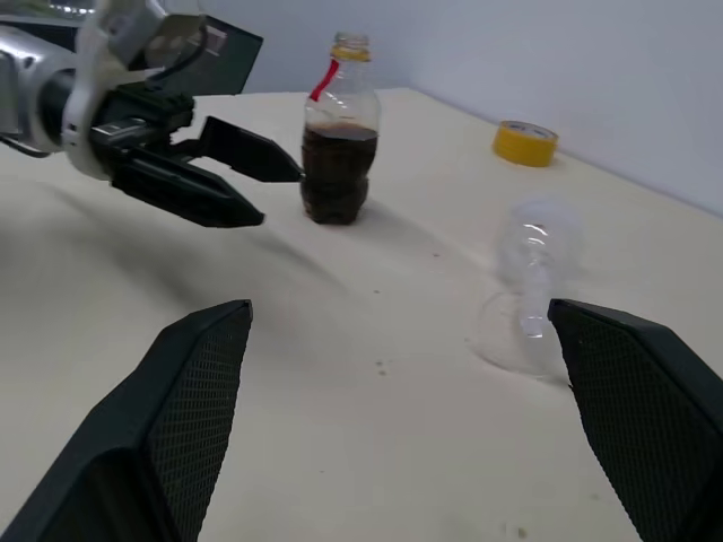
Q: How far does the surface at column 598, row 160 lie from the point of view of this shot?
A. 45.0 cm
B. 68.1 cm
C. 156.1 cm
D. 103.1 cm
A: B.
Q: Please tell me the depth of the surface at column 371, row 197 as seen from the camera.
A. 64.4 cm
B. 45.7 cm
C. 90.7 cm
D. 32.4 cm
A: B.
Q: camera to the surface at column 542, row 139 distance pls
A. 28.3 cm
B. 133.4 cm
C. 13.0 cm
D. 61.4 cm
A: D.
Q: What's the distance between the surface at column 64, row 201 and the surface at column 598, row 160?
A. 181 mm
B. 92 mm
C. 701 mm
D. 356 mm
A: C.
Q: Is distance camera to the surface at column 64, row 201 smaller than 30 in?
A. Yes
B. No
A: A.
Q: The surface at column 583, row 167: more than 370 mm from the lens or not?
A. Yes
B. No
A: A.
